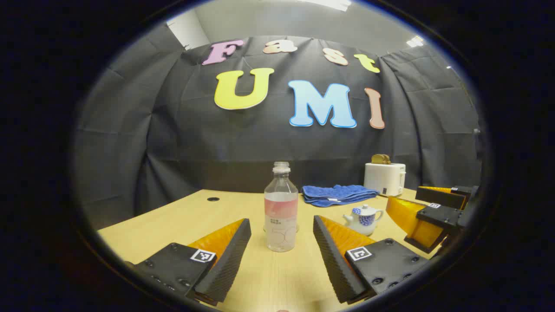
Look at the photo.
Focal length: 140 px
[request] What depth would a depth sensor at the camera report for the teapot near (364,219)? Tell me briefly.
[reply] Along the camera's viewing axis, the teapot near (364,219) is 235 mm out.
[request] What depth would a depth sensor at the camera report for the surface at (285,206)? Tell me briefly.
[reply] Along the camera's viewing axis, the surface at (285,206) is 218 mm out.
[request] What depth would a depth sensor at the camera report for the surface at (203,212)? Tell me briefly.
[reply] Along the camera's viewing axis, the surface at (203,212) is 416 mm out.
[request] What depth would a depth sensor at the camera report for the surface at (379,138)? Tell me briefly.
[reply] Along the camera's viewing axis, the surface at (379,138) is 693 mm out.
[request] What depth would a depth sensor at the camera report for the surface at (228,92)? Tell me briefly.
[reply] Along the camera's viewing axis, the surface at (228,92) is 689 mm out.
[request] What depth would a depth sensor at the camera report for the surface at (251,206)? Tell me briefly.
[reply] Along the camera's viewing axis, the surface at (251,206) is 525 mm out.
